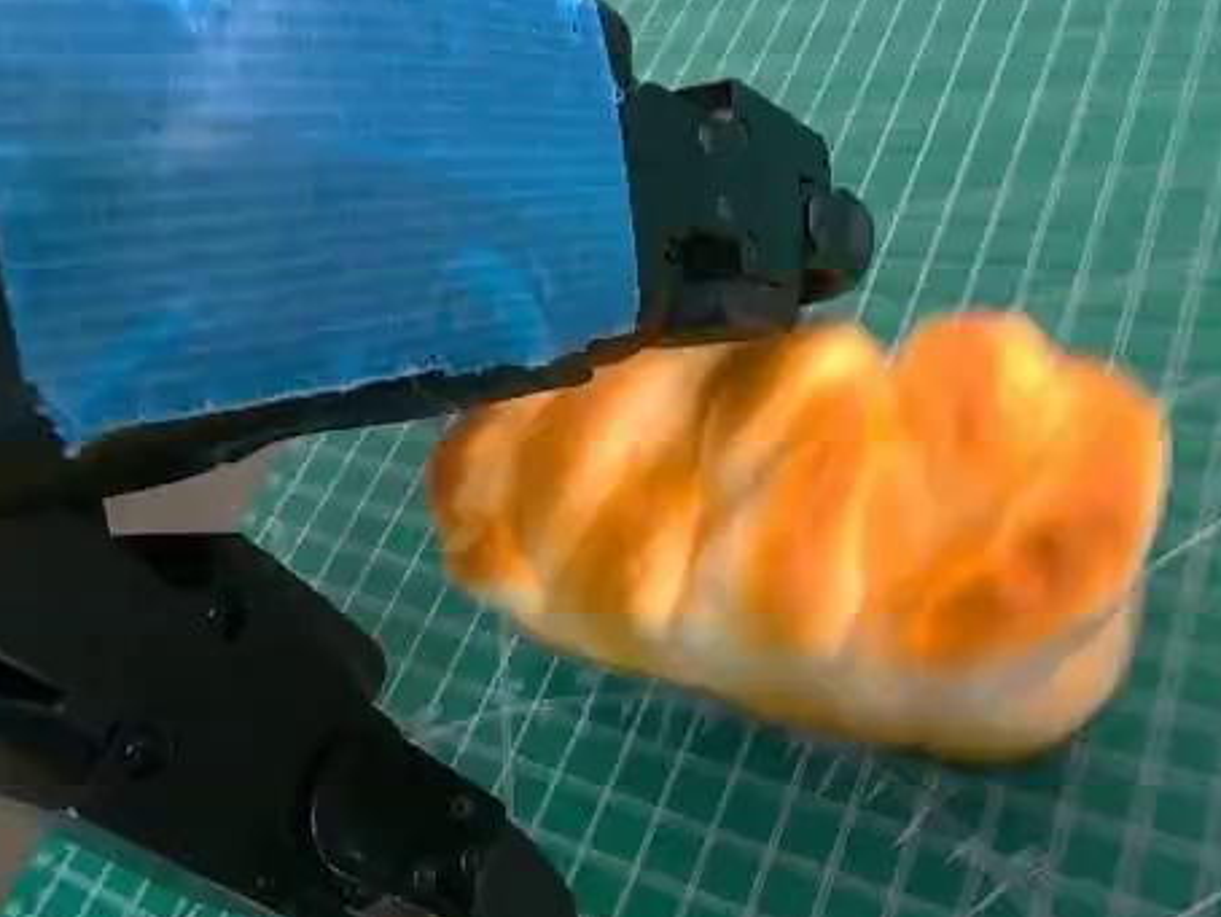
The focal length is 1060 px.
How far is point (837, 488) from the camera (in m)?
0.127
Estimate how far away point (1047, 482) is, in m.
0.122
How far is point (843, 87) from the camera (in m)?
0.240
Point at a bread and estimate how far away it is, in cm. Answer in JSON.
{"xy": [816, 528], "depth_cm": 12.5}
